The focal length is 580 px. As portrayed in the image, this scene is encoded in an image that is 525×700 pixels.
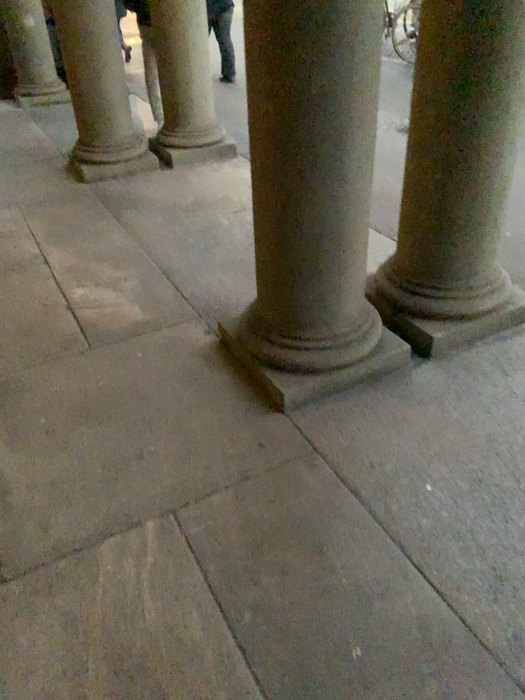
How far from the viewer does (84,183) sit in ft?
14.1

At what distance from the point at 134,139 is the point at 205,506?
3.48 metres

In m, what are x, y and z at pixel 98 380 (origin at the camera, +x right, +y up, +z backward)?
(-0.64, -0.15, -2.30)

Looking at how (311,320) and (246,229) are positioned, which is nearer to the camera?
(311,320)

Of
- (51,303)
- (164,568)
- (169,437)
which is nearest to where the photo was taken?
(164,568)

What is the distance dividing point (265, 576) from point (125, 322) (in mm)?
1454

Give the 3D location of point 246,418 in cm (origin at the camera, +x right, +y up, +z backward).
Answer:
(-5, -27, -209)

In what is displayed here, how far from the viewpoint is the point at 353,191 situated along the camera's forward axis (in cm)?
192

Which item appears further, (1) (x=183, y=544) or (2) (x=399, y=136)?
(2) (x=399, y=136)

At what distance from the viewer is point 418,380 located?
88.4 inches

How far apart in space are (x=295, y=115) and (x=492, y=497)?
50.6 inches

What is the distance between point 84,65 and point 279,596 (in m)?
3.83

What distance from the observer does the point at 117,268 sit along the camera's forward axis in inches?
123

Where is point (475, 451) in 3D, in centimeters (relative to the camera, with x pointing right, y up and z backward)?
(71, -36, -192)

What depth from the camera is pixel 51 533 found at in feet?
5.57

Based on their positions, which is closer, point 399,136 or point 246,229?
point 399,136

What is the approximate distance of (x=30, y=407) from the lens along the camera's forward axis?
7.15 feet

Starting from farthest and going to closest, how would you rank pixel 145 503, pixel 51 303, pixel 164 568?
pixel 51 303
pixel 145 503
pixel 164 568

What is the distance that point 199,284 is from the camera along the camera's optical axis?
2.93 m

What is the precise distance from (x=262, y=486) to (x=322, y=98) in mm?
1177

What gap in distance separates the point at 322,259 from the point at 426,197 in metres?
0.57

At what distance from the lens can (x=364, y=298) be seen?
7.65 ft

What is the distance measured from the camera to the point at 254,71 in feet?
5.54
